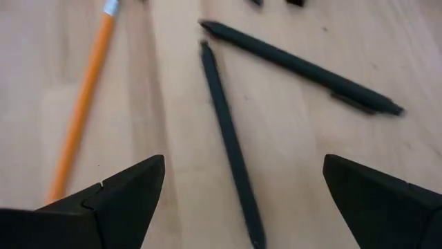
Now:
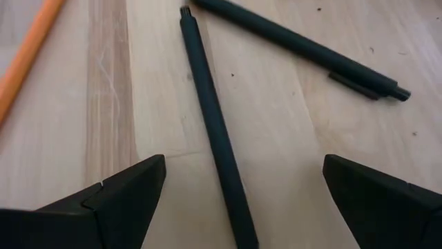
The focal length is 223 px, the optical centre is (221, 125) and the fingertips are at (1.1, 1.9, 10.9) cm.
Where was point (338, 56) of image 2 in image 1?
[339, 77]
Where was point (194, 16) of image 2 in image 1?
[211, 48]
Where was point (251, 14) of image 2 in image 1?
[260, 42]
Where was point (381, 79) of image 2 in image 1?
[377, 97]
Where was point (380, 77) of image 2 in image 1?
[375, 95]
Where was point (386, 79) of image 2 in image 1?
[381, 96]
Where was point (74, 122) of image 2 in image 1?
[125, 142]
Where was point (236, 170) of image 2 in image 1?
[246, 174]
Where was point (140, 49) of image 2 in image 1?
[169, 79]
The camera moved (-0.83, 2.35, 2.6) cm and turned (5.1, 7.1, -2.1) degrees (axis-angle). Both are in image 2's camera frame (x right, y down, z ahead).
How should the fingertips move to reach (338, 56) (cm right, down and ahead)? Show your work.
Match in image 1: (339, 77)
Lens distortion: small
Without the rotation = (339, 77) rotated by (-5.1, -7.1, 2.1) degrees = (306, 103)
Disparity in y = 103 - 56 = 47 px
Pixels from centre = 103 - 125 = -22 px
Depth = (focal length * move down - pixels from centre * move ahead) / disparity = (223 * 2.35 - (-22) * 2.6) / 47 = (524.05 - (-57.2)) / 47 = 581.25 / 47 = 12.4 cm
Right of the camera = (x - centre x) * depth / focal length = (338 - 221) * 12.4 / 223 = 6.5 cm
Down from the camera = (y - centre y) * depth / focal length = (56 - 125) * 12.4 / 223 = -3.8 cm
Offset = (right, down, depth) - fingertips = (6.5, -3.8, 12.4) - (1.1, 1.9, 10.9) = (5.4, -5.7, 1.5) cm
Between the fingers? no
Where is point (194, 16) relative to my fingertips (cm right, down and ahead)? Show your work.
Match in image 1: (211, 48)
Lens distortion: small
Without the rotation = (211, 48) rotated by (-5.1, -7.1, 2.1) degrees = (186, 68)
Disparity in y = 68 - 16 = 52 px
Pixels from centre = 68 - 125 = -57 px
Depth = (focal length * move down - pixels from centre * move ahead) / disparity = (223 * 2.35 - (-57) * 2.6) / 52 = (524.05 - (-148.2)) / 52 = 672.25 / 52 = 12.9 cm
Right of the camera = (x - centre x) * depth / focal length = (194 - 221) * 12.9 / 223 = -1.6 cm
Down from the camera = (y - centre y) * depth / focal length = (16 - 125) * 12.9 / 223 = -6.3 cm
Offset = (right, down, depth) - fingertips = (-1.6, -6.3, 12.9) - (1.1, 1.9, 10.9) = (-2.7, -8.2, 2.0) cm
Between the fingers? no
